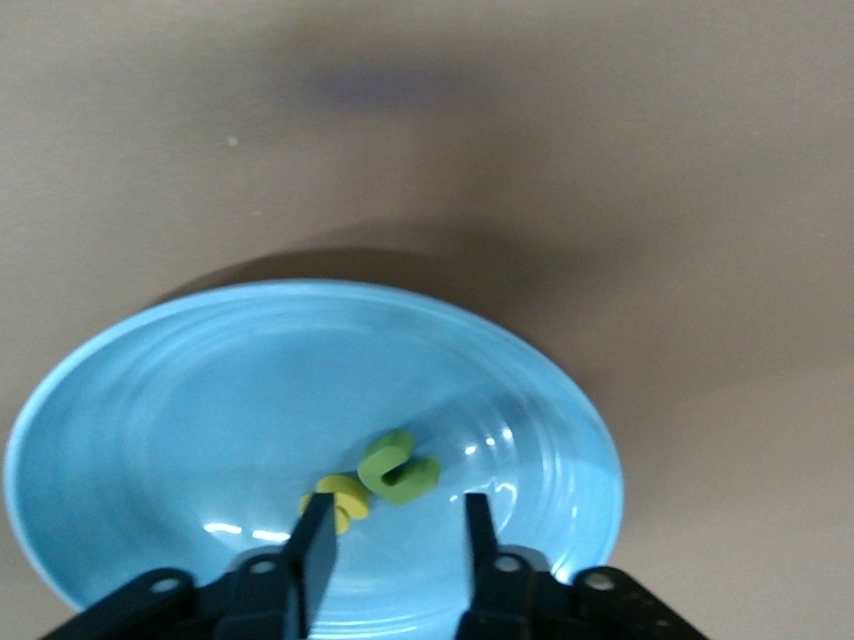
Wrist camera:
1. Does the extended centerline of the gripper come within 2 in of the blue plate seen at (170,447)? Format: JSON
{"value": false}
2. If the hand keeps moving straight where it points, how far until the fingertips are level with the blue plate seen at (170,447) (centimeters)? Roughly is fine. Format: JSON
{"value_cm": 1}
